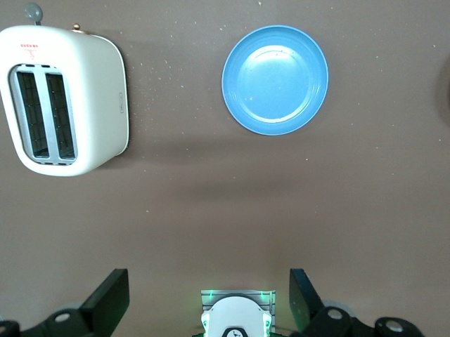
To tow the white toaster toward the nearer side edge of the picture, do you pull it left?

Yes.

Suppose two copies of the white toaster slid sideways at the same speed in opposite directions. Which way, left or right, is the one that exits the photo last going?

Right.

